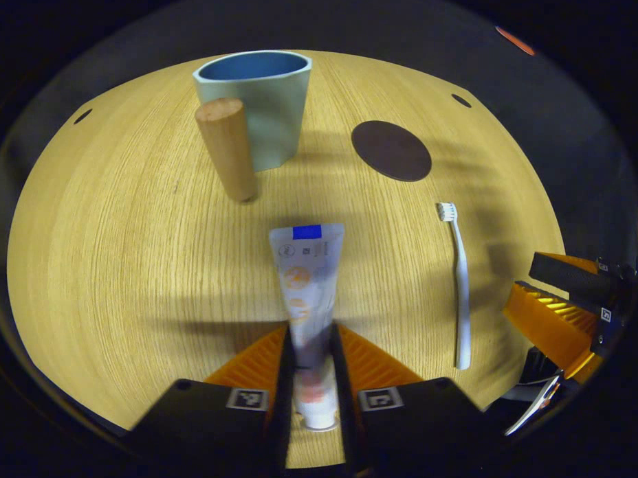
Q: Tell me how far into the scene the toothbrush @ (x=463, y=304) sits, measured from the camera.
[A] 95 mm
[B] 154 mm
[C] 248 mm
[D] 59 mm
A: [B]
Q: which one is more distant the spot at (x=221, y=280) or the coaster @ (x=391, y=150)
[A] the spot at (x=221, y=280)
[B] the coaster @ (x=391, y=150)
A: [B]
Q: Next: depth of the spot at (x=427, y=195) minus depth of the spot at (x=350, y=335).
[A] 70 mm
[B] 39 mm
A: [A]
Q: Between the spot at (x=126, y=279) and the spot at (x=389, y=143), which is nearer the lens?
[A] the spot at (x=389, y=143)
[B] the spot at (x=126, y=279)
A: [B]
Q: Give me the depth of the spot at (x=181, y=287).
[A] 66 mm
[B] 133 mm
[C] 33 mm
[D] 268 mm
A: [B]
